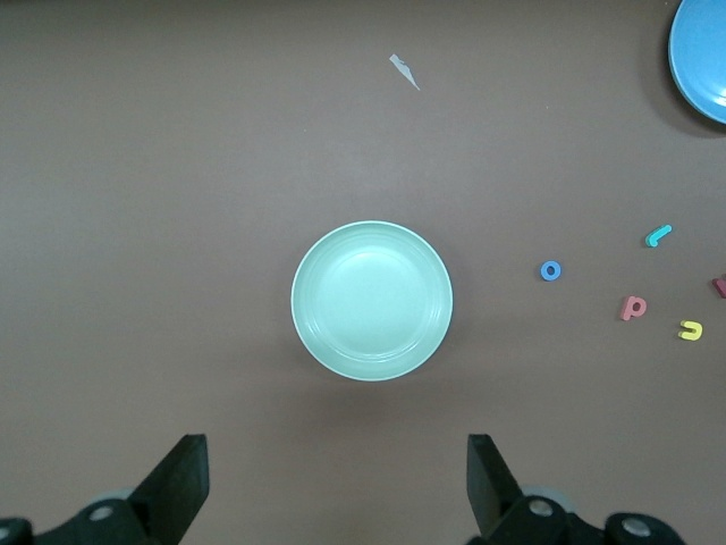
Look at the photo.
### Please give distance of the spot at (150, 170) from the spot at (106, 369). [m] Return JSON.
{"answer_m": 0.266}

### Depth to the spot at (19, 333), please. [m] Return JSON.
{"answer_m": 0.572}

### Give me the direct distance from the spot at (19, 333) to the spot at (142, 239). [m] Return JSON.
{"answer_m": 0.208}

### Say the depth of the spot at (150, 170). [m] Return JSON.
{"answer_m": 0.552}

